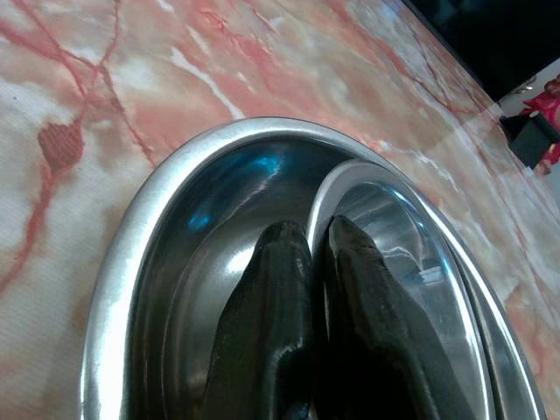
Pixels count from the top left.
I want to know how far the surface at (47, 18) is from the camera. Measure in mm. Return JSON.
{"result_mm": 155}
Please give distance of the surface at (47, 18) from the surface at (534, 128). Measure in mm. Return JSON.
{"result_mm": 704}
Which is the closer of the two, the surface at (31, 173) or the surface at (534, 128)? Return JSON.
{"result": "surface at (31, 173)"}
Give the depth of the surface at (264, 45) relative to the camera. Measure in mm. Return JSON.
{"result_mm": 258}
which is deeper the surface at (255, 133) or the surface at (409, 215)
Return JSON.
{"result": "surface at (409, 215)"}
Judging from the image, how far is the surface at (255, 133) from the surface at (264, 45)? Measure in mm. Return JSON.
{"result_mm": 157}
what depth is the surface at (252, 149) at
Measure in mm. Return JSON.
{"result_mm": 134}
